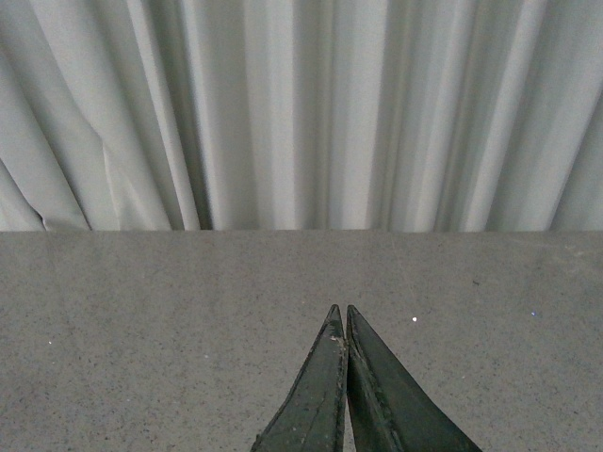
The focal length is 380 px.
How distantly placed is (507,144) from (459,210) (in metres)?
0.148

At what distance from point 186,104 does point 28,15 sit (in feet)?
0.755

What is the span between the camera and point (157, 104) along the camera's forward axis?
1.862 feet

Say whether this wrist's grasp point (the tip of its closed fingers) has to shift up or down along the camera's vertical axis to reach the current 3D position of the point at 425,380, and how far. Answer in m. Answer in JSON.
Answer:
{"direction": "down", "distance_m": 0.142}

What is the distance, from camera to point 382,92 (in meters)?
0.585

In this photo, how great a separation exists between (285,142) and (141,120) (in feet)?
0.778

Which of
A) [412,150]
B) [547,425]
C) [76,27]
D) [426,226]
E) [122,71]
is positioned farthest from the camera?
[426,226]

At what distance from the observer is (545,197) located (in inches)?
26.77

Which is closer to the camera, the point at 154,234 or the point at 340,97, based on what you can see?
the point at 340,97

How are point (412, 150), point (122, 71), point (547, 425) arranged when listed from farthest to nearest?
point (412, 150) > point (122, 71) > point (547, 425)

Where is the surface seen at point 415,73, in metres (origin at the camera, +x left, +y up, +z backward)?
(-0.185, 0.254, -0.604)

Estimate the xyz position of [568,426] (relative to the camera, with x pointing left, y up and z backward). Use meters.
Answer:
(-0.261, -0.191, -0.363)

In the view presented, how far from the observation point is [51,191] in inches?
25.13

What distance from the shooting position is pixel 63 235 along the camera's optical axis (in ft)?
2.238

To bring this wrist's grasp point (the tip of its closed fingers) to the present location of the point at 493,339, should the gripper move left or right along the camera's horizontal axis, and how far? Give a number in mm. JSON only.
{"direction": "right", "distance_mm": 229}

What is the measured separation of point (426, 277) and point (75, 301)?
51.1 cm

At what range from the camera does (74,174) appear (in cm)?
65.2

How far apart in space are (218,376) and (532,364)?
359 millimetres

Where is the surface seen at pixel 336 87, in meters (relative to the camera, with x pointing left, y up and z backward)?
(-0.058, 0.238, -0.619)

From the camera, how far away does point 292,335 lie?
18.43 inches

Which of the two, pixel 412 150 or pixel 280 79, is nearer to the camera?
pixel 280 79

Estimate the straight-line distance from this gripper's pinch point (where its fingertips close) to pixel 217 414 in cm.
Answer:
33.4

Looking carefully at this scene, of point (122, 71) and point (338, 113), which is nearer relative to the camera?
point (122, 71)

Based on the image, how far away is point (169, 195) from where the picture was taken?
0.686 meters

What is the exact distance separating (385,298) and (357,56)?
14.36 inches

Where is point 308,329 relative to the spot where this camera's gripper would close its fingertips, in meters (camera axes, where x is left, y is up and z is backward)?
(-0.001, -0.103, -0.377)

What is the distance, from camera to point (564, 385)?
402 millimetres
